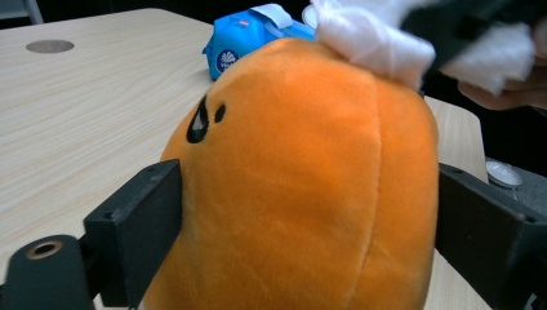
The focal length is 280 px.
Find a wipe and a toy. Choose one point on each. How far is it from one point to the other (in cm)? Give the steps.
Wipe: pixel (368, 39), depth ≈ 8.3 cm
Toy: pixel (303, 180), depth ≈ 6.6 cm
Gap in the image plane ≈ 4.6 cm
Depth gap = 8.3 − 6.6 = 1.7 cm
Total distance = √(gap in the image plane² + depth gap²) = √(4.6² + 1.7²) = 4.9 cm
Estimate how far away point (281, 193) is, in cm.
6.7
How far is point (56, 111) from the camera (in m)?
0.250
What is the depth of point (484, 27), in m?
0.084
